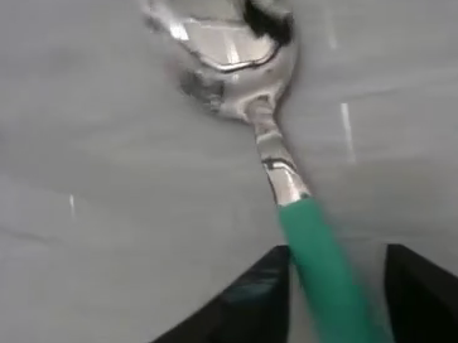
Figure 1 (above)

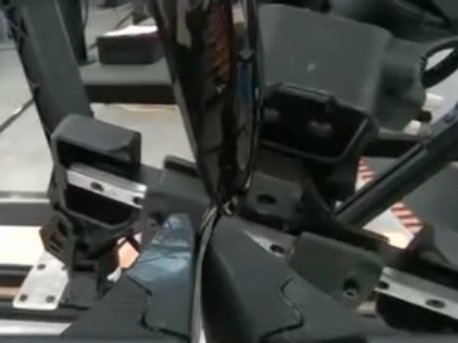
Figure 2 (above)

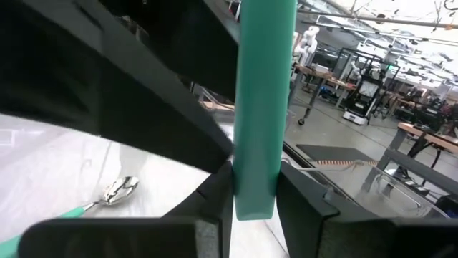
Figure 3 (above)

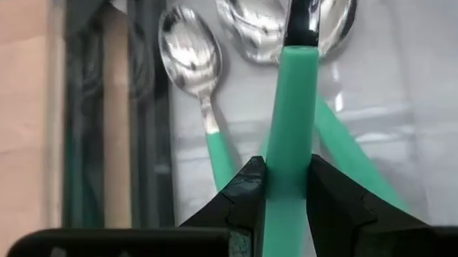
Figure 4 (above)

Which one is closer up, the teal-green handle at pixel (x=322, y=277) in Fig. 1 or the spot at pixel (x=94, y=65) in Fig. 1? teal-green handle at pixel (x=322, y=277) in Fig. 1
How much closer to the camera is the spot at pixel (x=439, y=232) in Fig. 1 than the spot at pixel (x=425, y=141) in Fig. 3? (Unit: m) 2.357
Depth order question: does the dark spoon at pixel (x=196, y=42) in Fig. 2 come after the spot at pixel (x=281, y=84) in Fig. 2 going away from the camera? no
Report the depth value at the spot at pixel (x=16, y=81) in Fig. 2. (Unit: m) 4.032
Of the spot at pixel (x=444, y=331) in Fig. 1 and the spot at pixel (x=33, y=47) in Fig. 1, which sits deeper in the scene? spot at pixel (x=33, y=47) in Fig. 1
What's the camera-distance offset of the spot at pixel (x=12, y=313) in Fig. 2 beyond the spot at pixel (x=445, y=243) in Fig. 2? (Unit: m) 0.301
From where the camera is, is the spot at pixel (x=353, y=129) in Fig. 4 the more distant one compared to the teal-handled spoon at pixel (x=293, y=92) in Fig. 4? yes
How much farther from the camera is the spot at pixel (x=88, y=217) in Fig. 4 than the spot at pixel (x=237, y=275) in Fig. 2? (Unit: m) 0.121
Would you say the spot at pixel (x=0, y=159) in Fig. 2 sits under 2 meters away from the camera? no
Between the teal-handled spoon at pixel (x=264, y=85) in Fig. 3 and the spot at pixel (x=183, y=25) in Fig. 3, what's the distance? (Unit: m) 0.044
